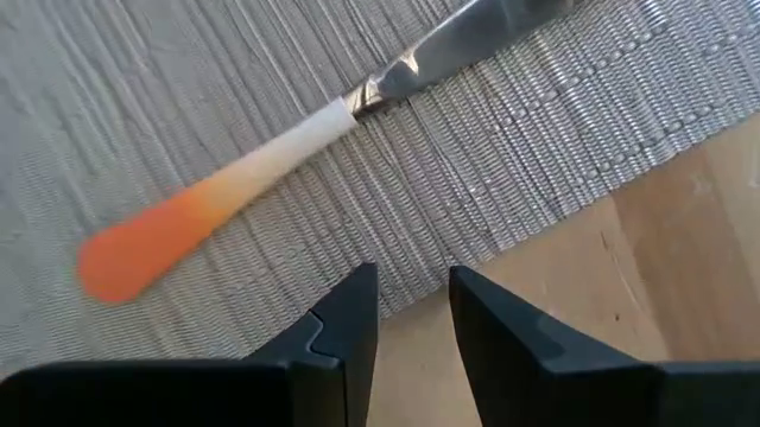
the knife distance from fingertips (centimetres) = 9.4
